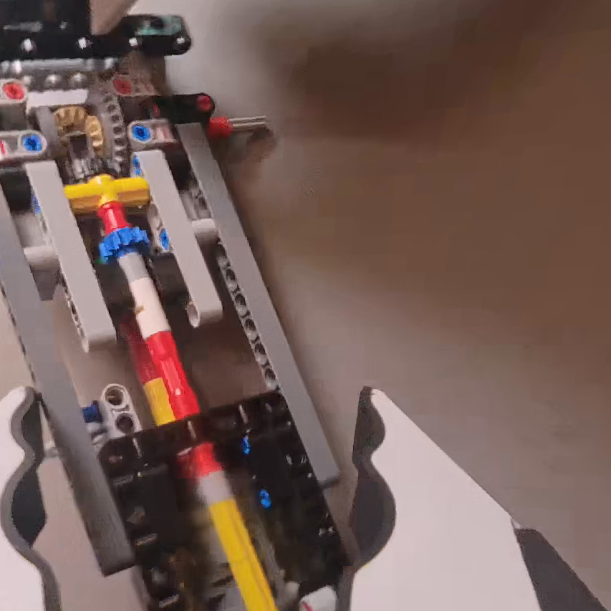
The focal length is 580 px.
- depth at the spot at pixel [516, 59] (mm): 248
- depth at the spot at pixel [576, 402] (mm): 228
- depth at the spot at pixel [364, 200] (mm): 227
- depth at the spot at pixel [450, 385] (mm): 220
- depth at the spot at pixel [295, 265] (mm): 217
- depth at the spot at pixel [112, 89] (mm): 179
